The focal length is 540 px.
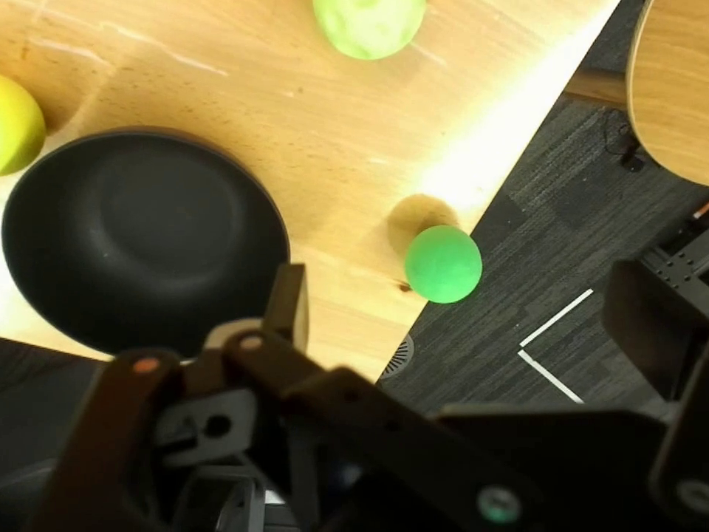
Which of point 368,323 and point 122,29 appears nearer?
point 122,29

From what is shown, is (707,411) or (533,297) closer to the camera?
(707,411)

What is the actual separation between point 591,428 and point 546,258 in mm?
1403

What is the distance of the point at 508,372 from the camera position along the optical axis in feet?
5.15

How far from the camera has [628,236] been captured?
1.41 m

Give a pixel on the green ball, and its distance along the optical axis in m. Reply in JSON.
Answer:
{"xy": [442, 263], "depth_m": 0.412}

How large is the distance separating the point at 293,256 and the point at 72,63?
19.7cm

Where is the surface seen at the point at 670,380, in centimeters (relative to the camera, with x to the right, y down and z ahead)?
(7.6, 2.7, 12.7)

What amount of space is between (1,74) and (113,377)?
0.34 m

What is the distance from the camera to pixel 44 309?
1.209 feet

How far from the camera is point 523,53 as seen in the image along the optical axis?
37.2cm

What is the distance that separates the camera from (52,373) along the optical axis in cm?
135.9

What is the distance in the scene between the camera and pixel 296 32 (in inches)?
14.00

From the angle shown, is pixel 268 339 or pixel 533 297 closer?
pixel 268 339

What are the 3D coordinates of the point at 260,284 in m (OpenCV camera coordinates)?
(-0.073, 0.014, 0.426)

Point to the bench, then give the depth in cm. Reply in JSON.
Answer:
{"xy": [345, 111], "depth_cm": 38.3}

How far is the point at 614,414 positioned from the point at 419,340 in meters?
1.42

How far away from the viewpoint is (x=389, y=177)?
41.0cm

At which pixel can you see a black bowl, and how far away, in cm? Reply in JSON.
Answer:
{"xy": [147, 230], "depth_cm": 41.4}

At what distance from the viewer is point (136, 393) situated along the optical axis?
95 mm
